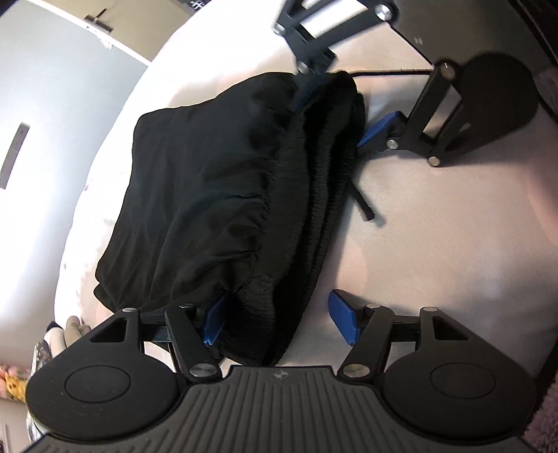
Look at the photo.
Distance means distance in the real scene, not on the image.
The straight-line distance between the spot at (124, 323) and the spot at (454, 312) is 0.148 m.
In this image, the depth of the spot at (144, 171) is roughly 0.327 m.
Of the spot at (272, 296) and the spot at (443, 251), the camera is closer to the spot at (443, 251).
The depth of the spot at (111, 182) is 0.532 m.
